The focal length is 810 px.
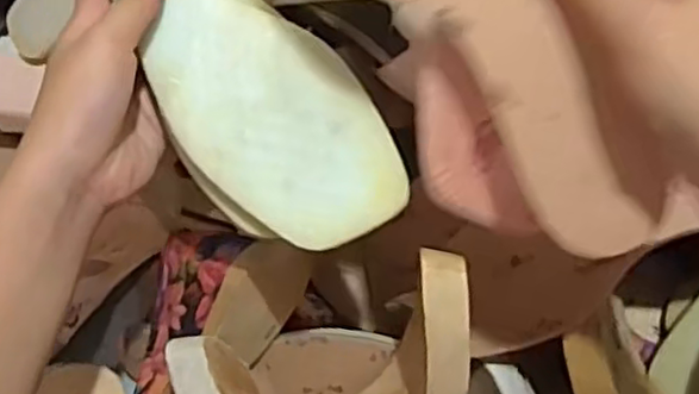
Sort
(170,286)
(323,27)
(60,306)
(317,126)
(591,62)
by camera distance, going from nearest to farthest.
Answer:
(591,62)
(60,306)
(317,126)
(170,286)
(323,27)

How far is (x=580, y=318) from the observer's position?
44.5 cm

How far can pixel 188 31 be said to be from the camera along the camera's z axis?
38.2 cm

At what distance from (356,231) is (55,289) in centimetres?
14.2

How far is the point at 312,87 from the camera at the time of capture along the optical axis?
0.391 metres

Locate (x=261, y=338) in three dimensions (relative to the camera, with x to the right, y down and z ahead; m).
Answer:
(-0.055, 0.087, 0.488)

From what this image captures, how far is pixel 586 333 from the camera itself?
1.474 feet

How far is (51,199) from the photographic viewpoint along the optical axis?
0.340 meters

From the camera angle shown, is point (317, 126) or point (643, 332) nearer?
point (317, 126)

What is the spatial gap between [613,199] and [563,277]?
0.384 ft

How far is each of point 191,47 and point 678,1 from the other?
20.5cm

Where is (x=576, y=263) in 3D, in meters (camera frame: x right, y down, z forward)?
(0.123, 0.037, 0.454)

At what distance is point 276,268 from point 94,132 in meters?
0.140

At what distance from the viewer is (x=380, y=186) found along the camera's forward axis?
39.2 cm

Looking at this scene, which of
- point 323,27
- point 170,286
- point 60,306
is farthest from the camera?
point 323,27

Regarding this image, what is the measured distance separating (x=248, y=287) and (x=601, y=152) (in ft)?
0.658

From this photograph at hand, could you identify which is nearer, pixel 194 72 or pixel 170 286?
pixel 194 72

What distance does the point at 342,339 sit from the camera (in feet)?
1.599

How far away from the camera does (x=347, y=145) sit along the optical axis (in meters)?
0.390

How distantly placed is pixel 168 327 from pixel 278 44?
192 millimetres

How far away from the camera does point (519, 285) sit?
1.470 feet

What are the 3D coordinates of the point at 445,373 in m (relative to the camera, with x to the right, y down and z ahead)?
(0.047, 0.088, 0.402)
